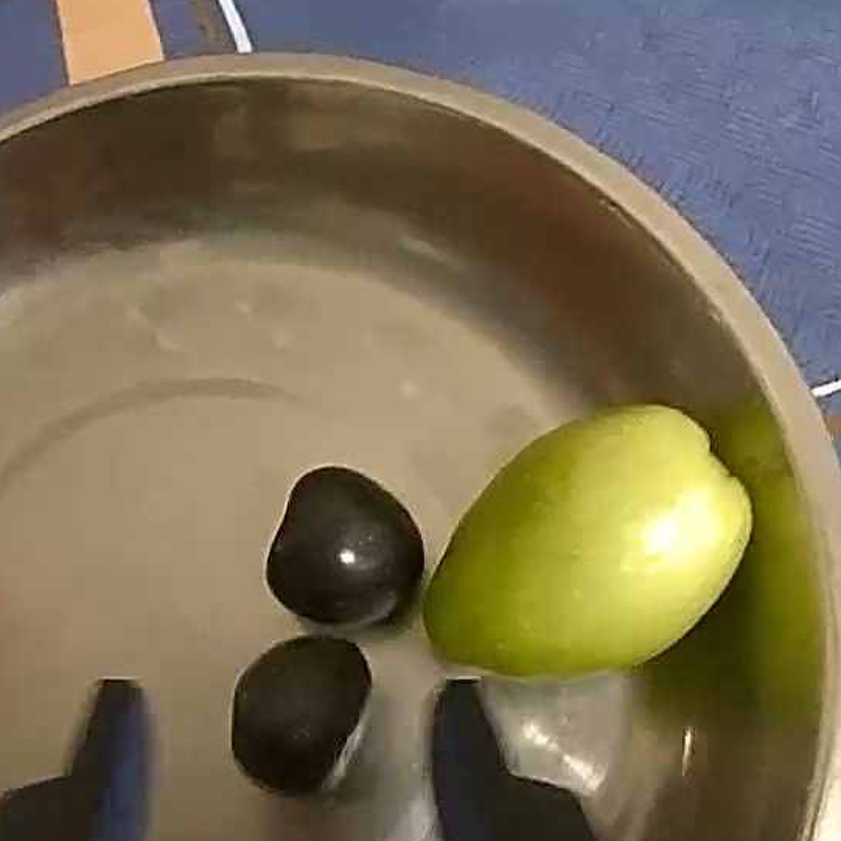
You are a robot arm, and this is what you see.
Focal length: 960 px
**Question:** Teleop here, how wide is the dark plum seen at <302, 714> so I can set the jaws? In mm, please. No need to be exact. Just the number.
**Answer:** 20

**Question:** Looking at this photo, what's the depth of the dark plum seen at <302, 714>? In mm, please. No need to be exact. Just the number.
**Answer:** 146

